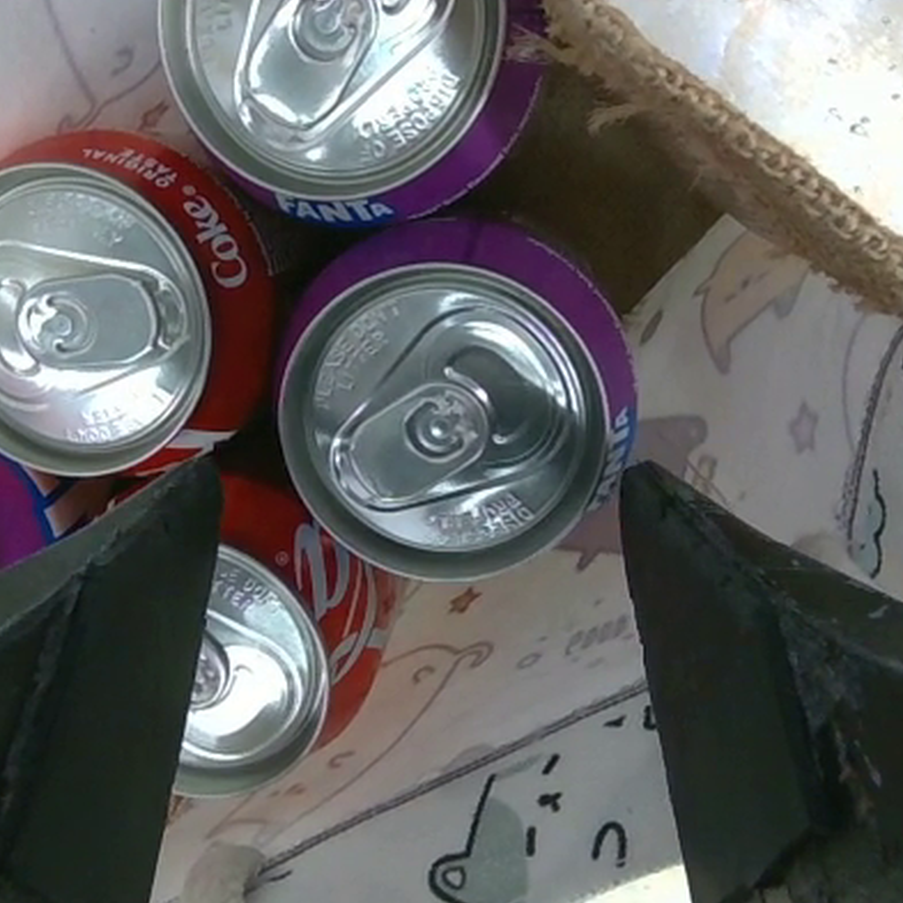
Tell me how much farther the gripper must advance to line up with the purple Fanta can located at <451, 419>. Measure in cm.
0.5cm
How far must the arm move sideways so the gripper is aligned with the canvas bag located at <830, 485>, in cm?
6.0cm right
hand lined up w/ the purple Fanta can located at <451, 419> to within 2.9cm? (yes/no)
yes
